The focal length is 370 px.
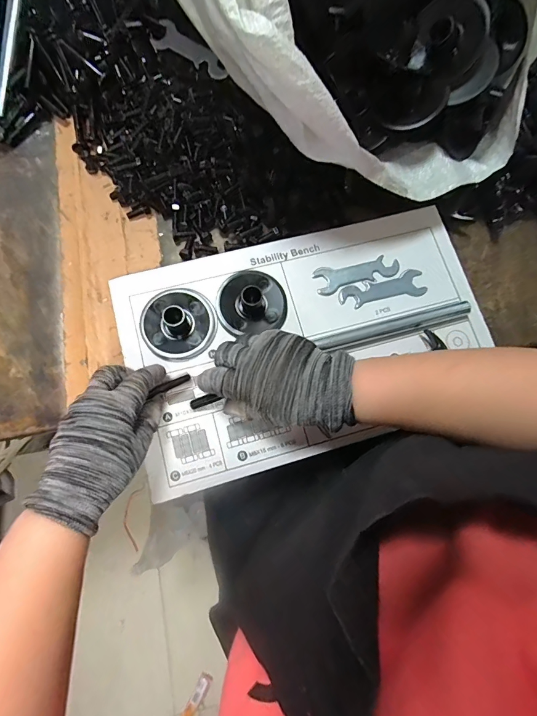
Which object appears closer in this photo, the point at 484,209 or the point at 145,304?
the point at 145,304

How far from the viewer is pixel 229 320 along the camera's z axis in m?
0.376

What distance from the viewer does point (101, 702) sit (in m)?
0.891

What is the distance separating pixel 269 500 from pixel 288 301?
218mm

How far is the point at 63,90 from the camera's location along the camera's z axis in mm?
423

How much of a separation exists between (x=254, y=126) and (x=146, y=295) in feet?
0.680

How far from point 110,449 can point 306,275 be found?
255mm

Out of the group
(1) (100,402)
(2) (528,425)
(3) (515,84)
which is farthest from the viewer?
(3) (515,84)

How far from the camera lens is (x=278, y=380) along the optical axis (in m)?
0.288

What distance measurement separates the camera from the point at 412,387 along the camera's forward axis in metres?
0.278

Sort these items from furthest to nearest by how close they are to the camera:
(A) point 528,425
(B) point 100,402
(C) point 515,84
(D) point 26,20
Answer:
1. (D) point 26,20
2. (C) point 515,84
3. (B) point 100,402
4. (A) point 528,425

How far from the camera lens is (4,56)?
0.408 m

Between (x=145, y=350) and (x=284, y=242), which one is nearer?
(x=145, y=350)

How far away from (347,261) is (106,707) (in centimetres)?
117.0

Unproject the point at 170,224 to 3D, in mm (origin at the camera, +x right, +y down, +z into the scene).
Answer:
(-109, -148, 411)

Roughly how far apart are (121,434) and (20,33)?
46.2cm

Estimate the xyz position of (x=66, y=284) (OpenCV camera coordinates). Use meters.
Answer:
(-0.213, -0.077, 0.390)

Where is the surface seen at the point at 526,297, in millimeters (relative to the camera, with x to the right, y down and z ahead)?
(294, -69, 422)

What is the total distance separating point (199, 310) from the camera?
0.375 metres

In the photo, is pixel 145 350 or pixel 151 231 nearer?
pixel 145 350

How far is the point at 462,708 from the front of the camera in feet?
0.437

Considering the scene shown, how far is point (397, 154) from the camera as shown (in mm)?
390

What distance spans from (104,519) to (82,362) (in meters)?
0.806
